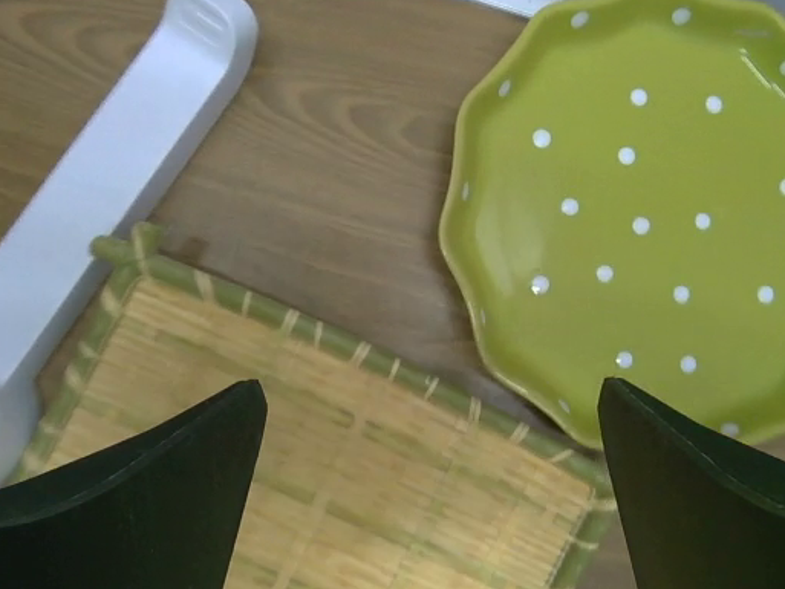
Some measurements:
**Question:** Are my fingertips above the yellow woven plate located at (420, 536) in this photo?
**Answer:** Yes.

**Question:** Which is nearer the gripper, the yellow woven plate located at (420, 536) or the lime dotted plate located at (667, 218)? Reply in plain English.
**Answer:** From the fingertips, the nearer of the lime dotted plate located at (667, 218) and the yellow woven plate located at (420, 536) is the yellow woven plate.

